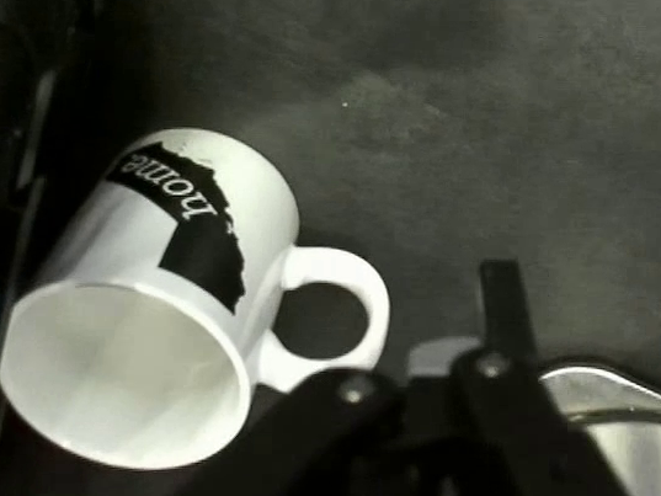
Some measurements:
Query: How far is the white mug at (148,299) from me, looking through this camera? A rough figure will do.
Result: Relative to the camera, the white mug at (148,299) sits at a depth of 31 cm.
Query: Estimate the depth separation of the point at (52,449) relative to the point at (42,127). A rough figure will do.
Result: The depth of the point at (52,449) exceeds that of the point at (42,127) by 20 cm.
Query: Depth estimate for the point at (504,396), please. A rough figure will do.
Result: The point at (504,396) lies at roughly 12 cm from the camera.
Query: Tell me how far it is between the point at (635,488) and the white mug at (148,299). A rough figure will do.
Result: From the point at (635,488) to the white mug at (148,299) it is 23 cm.
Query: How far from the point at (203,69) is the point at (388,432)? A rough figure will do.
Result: The distance from the point at (388,432) to the point at (203,69) is 27 cm.
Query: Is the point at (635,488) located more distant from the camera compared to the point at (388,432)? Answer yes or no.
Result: Yes.
